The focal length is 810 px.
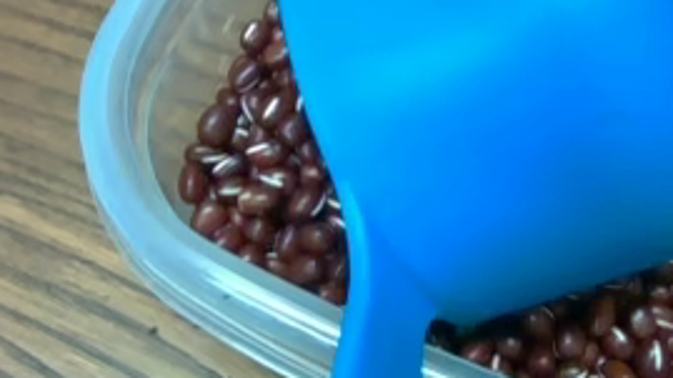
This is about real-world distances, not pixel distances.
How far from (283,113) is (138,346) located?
0.07m

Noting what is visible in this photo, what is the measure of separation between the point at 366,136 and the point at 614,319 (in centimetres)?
6.7

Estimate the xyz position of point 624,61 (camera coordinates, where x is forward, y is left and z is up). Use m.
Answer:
(0.101, -0.037, 0.016)

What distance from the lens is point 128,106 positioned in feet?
0.45

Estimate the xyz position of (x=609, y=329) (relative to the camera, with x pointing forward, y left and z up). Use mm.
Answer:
(143, -50, -26)

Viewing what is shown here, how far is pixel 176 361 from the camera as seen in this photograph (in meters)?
0.19

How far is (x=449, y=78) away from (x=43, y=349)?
129 millimetres

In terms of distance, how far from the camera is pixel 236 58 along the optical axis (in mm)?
172

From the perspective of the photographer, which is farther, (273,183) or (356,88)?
(273,183)

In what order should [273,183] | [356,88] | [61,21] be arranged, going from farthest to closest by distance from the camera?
1. [61,21]
2. [273,183]
3. [356,88]

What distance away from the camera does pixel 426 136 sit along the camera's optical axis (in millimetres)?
107

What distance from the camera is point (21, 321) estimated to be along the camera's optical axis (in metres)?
0.19

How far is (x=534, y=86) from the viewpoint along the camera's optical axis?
0.10 m

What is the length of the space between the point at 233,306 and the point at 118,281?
0.09 meters

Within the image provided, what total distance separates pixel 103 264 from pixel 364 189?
10.9cm

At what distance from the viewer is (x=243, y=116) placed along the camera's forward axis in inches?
6.59

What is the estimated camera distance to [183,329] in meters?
0.19

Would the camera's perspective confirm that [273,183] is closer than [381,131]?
No

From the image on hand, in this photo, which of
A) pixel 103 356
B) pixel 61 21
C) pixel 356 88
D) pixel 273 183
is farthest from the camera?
pixel 61 21

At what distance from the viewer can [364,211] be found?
0.363 feet

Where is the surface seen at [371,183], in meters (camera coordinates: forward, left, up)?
(0.110, -0.005, 0.001)
